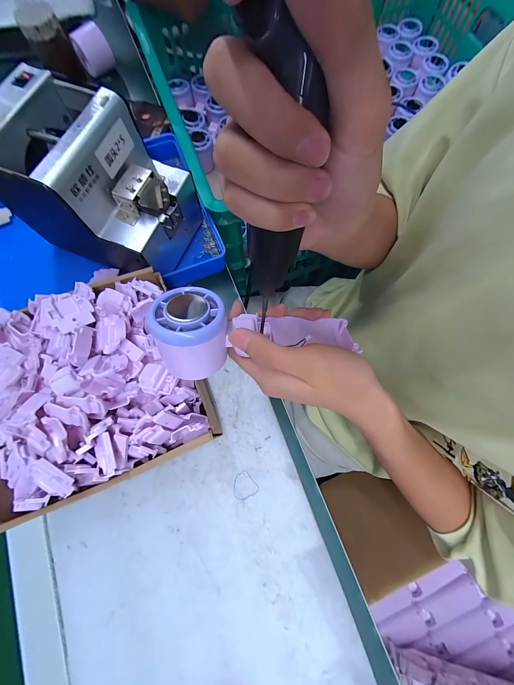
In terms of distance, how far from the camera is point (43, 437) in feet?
0.683

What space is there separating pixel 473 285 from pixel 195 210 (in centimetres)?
33.6

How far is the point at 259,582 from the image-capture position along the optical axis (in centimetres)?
27.0

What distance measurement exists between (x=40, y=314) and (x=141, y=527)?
0.247 metres

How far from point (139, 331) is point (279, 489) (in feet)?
0.774

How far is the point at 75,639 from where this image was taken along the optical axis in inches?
10.21

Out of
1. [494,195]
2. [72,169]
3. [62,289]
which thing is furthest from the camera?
[62,289]

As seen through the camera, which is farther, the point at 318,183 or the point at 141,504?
the point at 141,504

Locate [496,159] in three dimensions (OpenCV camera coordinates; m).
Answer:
(0.159, -0.121, 0.173)

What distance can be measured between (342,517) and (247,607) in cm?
25.0

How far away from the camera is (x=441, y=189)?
0.701ft

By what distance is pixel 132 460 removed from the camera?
240mm

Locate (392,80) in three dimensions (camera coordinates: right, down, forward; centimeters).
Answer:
(28.2, -54.6, 54.3)

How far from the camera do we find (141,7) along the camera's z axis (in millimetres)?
412

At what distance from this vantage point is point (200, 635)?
256mm

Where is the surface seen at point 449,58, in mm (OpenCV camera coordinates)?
(403, -595, 546)

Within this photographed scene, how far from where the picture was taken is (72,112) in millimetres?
288

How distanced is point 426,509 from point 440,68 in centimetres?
81.9

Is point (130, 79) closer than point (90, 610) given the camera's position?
No

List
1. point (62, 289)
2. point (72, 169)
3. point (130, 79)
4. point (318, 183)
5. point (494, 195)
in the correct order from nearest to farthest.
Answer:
point (318, 183) < point (494, 195) < point (72, 169) < point (62, 289) < point (130, 79)

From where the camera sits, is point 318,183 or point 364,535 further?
point 364,535

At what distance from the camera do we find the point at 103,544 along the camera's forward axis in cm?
27.8

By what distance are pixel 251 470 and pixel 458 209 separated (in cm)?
31.1
